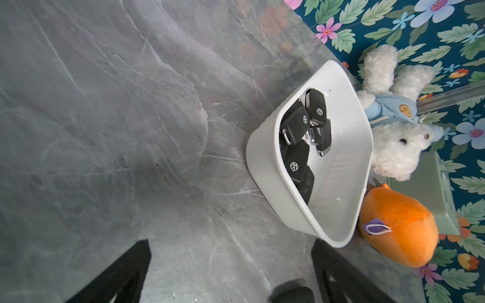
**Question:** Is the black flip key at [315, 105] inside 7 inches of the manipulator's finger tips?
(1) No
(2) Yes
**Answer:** (1)

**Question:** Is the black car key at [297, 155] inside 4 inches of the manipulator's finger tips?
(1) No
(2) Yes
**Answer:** (1)

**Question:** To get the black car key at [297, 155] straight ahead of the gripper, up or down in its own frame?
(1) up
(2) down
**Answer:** (2)

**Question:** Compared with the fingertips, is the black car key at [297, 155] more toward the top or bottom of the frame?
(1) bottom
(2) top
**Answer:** (2)

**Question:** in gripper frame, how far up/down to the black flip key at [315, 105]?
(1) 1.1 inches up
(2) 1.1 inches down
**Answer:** (1)

